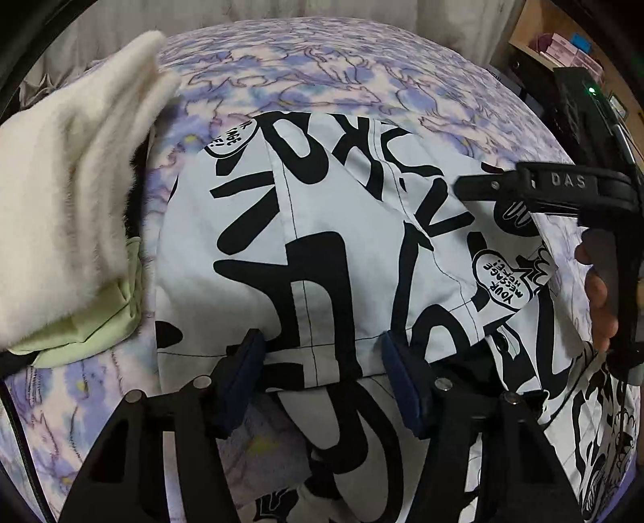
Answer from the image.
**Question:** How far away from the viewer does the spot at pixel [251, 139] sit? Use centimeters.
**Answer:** 12.8 centimeters

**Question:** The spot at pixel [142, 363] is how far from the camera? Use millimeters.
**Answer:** 107 millimeters

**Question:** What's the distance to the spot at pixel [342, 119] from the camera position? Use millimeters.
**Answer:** 155 millimeters

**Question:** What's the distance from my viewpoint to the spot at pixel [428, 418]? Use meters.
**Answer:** 0.060 meters

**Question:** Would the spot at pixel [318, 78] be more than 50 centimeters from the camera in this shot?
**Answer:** no

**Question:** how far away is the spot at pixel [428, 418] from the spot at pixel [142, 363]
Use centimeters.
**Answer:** 14.1 centimeters

